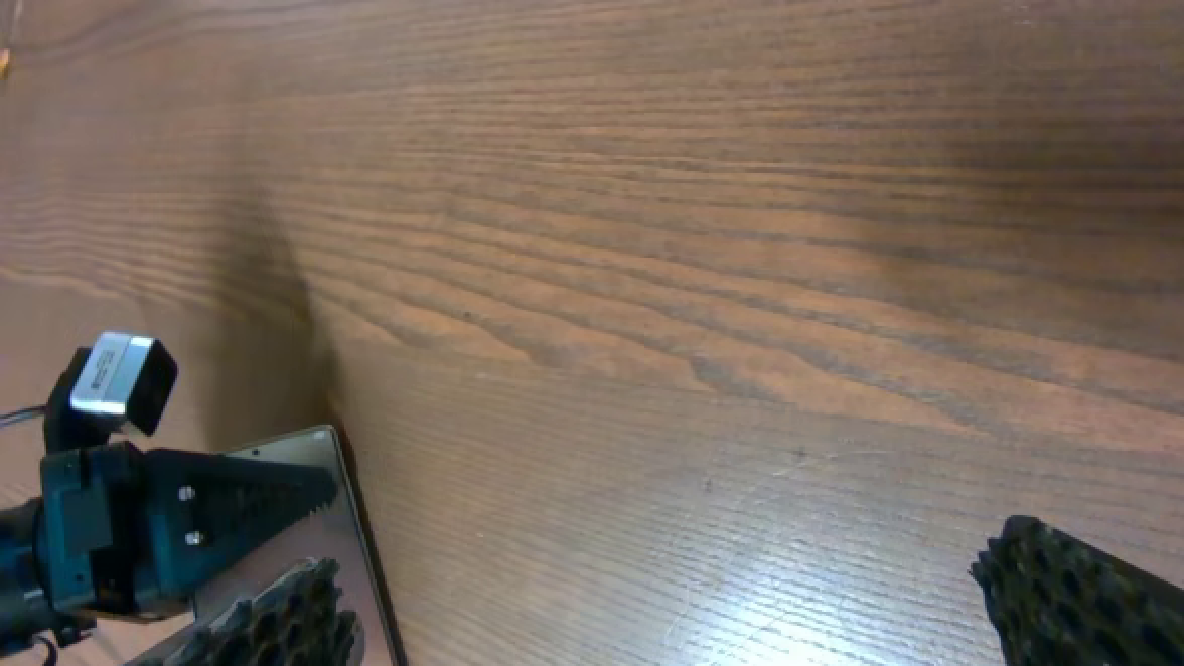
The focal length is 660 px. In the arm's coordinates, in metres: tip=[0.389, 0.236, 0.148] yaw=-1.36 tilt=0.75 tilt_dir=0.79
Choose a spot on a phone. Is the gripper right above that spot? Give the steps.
Phone: at (329, 536)
Going straight down, the gripper lands at: (840, 528)
Offset right in the picture ≈ -0.250 m
Offset up in the picture ≈ -0.014 m
Picture right, in the arm's axes = (cos(yaw), sin(yaw)) = (cos(-1.36), sin(-1.36)) = (0.209, -0.978)
Picture up, in the arm's axes = (-sin(yaw), cos(yaw)) = (0.978, 0.209)
Move = offset right · picture right + offset up · picture up = -0.250 · (0.209, -0.978) + (-0.014) · (0.978, 0.209) = (-0.066, 0.242) m
New position = tip + move = (0.389, 0.236) + (-0.066, 0.242) = (0.323, 0.478) m
Length of the move = √((-0.066)² + 0.242²) = 0.251 m
Lined up (within 0.02 m)? 0.251 ≥ 0.02, so no
